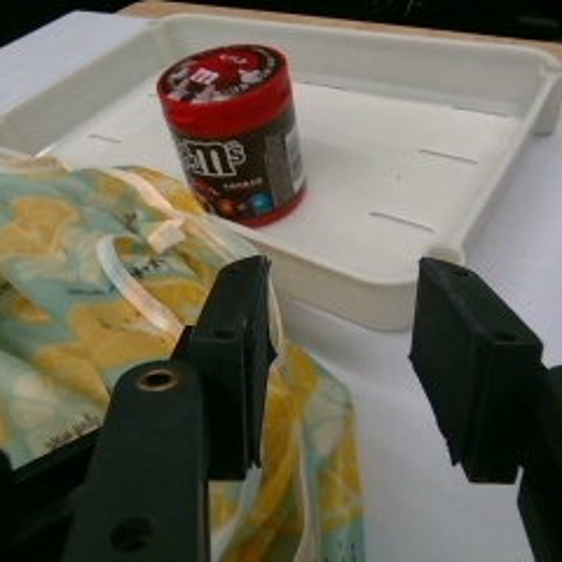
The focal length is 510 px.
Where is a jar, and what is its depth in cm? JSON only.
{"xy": [235, 129], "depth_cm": 23.2}
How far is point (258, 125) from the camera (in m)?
0.234
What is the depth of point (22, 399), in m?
0.183
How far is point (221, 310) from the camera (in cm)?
8.4
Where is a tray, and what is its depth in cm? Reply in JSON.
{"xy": [492, 80], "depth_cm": 31.7}
